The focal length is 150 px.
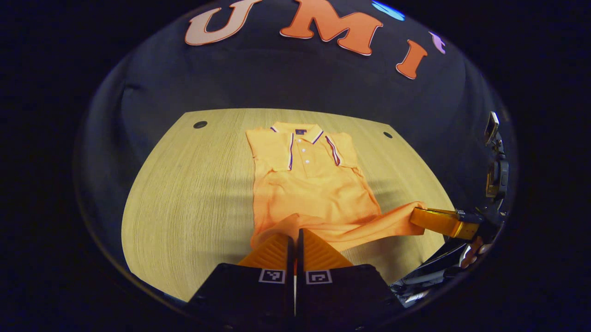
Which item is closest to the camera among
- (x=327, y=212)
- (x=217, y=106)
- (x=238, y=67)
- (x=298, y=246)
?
(x=298, y=246)

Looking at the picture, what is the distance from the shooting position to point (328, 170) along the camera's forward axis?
0.356 meters

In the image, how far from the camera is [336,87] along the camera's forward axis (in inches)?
19.11

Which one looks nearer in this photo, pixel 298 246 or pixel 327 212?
pixel 298 246

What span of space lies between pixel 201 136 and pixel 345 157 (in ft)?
1.505

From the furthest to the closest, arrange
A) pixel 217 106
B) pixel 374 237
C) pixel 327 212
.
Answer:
pixel 217 106 > pixel 327 212 > pixel 374 237

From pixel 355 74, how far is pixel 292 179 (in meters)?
0.515

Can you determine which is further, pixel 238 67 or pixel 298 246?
pixel 238 67

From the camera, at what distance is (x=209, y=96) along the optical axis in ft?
1.413

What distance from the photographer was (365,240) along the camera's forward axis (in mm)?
189

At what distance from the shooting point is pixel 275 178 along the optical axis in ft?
1.029

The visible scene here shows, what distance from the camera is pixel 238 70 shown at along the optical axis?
1.214 ft

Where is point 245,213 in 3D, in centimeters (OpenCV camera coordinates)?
(-9.2, 9.2, 25.3)

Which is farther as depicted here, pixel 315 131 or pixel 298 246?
pixel 315 131

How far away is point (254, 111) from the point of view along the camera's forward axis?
1.790ft

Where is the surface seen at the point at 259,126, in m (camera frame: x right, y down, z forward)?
(-0.120, -0.163, 0.463)

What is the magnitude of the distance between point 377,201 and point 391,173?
0.511 ft

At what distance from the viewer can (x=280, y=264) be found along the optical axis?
0.260 feet

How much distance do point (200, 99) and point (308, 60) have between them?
439mm

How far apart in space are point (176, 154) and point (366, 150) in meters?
0.619

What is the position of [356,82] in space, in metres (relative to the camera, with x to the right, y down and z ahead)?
(0.244, -0.396, 0.455)

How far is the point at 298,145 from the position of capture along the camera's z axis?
15.97 inches

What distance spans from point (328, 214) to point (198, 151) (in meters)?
0.381
